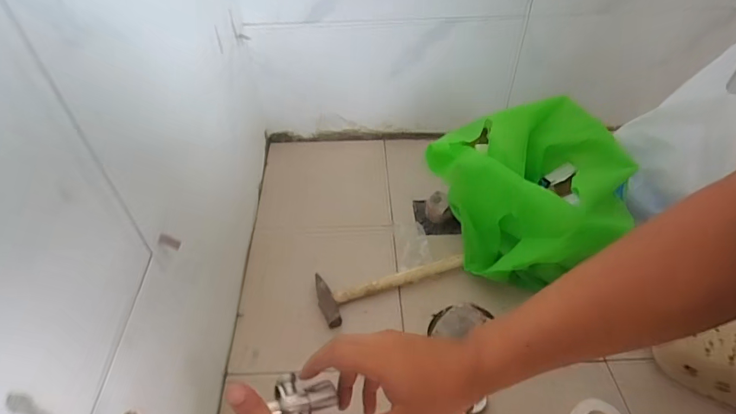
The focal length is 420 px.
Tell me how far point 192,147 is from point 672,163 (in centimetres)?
97.9

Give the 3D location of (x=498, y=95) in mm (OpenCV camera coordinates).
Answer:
(309, -264, 988)

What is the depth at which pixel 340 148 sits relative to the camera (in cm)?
104.0

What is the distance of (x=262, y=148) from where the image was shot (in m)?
1.053

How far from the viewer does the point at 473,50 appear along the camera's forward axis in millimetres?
897

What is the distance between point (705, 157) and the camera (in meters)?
0.678

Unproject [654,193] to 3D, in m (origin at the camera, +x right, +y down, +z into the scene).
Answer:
(0.504, -0.023, 0.731)

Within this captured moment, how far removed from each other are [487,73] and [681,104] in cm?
38.2

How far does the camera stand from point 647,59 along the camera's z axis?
2.987 ft

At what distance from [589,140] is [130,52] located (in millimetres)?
928

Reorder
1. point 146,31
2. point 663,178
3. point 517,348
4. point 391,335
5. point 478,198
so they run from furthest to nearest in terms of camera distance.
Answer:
point 146,31, point 663,178, point 478,198, point 391,335, point 517,348

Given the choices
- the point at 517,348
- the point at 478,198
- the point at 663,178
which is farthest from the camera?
the point at 663,178

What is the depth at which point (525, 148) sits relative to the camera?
688 mm

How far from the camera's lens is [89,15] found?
2.774 ft

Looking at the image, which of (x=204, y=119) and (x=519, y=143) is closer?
(x=519, y=143)

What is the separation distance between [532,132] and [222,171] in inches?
28.34

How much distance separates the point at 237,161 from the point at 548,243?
75.8 cm

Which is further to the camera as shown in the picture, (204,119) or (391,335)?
(204,119)

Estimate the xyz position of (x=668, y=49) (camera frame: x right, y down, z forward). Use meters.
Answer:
(0.645, -0.337, 0.893)

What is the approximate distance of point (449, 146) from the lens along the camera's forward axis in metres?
0.689

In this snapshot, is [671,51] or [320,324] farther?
[671,51]

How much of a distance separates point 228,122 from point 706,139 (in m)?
0.932

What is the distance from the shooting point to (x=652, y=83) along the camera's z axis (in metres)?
0.947
